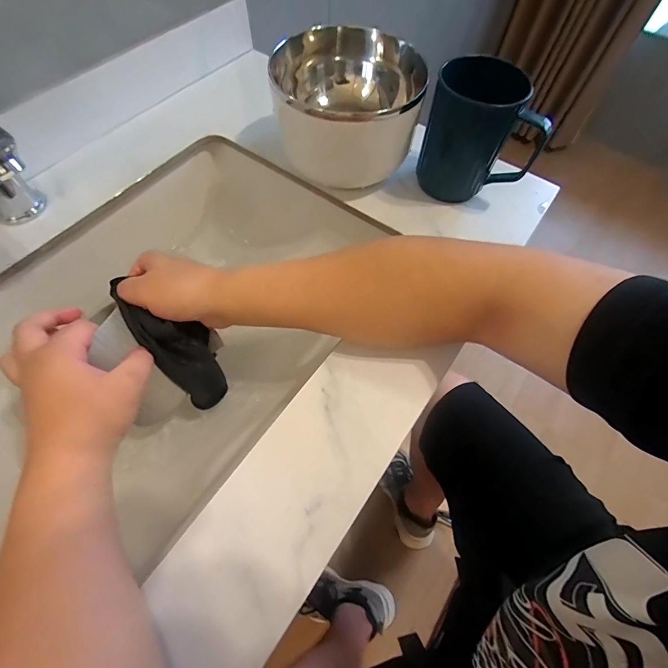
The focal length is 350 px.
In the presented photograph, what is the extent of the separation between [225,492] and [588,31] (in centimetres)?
184.3

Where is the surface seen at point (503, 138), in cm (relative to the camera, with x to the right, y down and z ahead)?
(16.1, -18.6, 33.6)

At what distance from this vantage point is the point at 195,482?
33.2cm

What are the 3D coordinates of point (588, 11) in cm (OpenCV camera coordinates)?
(87.4, -110.5, 121.1)

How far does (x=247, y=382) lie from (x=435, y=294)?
10.00 inches

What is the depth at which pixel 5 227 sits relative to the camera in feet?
1.190

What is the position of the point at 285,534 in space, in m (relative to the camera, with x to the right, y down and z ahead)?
(-0.034, 0.139, 0.246)

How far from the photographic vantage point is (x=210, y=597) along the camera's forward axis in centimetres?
22.8

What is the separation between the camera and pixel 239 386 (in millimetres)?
414

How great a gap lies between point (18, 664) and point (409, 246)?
31.7 cm

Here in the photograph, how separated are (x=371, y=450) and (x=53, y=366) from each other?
0.785 feet

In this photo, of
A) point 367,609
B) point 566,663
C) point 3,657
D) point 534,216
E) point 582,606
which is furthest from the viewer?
point 367,609

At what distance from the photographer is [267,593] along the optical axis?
23.0cm

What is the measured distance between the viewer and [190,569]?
23.5 centimetres

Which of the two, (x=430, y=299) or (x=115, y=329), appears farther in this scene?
(x=115, y=329)

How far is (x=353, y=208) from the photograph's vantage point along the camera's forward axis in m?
0.392

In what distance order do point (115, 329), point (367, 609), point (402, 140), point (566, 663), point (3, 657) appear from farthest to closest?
point (367, 609) > point (402, 140) > point (115, 329) > point (566, 663) > point (3, 657)

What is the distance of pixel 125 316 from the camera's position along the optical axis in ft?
1.036

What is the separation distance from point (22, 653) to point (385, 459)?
0.222 meters

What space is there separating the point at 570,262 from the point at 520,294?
1.58 inches

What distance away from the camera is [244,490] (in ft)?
0.845

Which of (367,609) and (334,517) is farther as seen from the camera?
(367,609)

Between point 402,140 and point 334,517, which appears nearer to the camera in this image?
point 334,517
